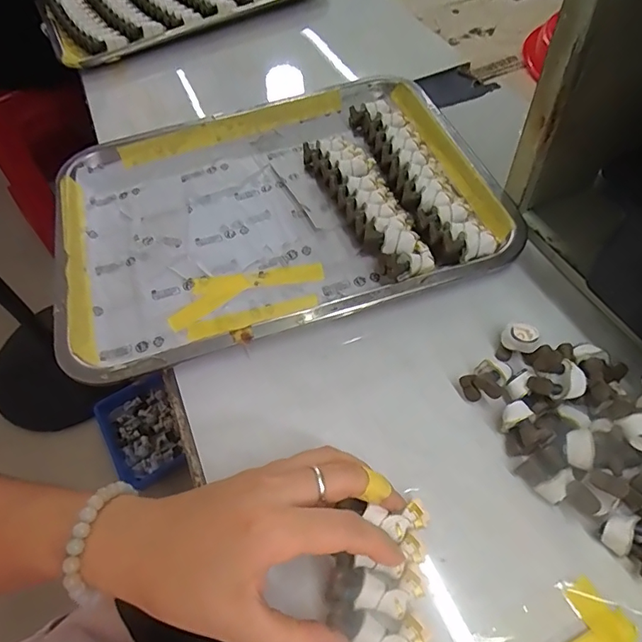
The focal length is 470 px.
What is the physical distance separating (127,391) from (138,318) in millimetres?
881

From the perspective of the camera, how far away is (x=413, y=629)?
229mm

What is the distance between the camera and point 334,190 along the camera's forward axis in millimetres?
389

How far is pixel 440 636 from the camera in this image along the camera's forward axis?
0.776ft

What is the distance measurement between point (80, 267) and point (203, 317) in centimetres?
11.0

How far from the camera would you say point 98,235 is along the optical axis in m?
0.405

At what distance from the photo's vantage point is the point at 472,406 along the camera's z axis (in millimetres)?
301

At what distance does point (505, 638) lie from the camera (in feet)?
0.773

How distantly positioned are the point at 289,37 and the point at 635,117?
454 millimetres

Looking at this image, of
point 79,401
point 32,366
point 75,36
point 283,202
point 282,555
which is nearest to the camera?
point 282,555

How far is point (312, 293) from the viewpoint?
0.357 meters

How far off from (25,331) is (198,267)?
1149mm

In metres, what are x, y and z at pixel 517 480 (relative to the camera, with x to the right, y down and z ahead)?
(0.113, 0.093, 0.275)

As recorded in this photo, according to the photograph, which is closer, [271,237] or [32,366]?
[271,237]

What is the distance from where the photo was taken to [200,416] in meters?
0.308

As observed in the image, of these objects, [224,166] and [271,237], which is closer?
[271,237]

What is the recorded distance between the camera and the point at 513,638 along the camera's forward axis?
0.771ft

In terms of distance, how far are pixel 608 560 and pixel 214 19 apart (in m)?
0.669

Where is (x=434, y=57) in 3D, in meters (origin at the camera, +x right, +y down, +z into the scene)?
(0.130, -0.300, 0.545)

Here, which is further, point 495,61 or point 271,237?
point 495,61

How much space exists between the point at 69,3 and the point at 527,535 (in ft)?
2.678

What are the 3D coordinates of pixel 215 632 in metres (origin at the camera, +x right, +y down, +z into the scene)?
(-0.046, 0.137, 0.206)

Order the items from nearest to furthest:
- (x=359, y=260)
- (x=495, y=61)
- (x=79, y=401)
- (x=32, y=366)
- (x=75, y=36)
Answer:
1. (x=359, y=260)
2. (x=495, y=61)
3. (x=75, y=36)
4. (x=79, y=401)
5. (x=32, y=366)
